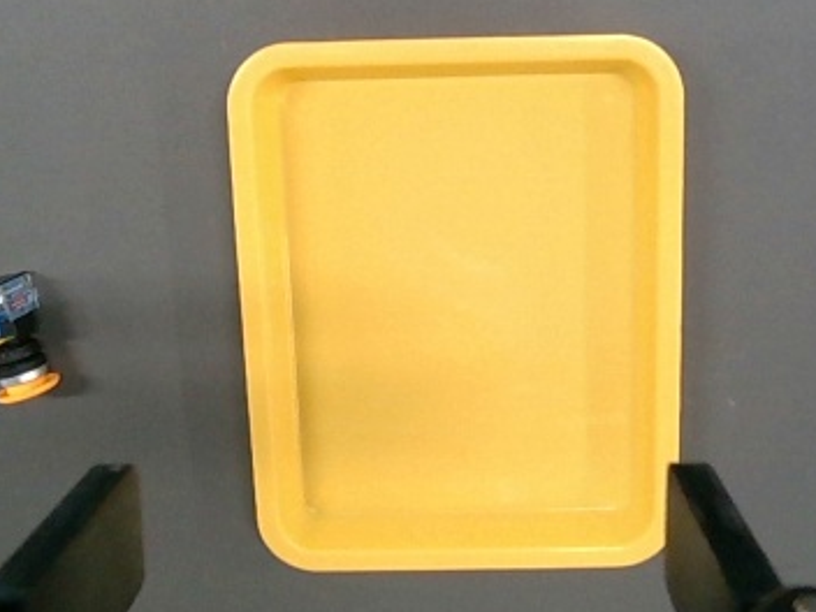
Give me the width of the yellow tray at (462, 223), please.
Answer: About 268 mm across.
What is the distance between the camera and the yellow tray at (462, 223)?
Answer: Around 564 mm.
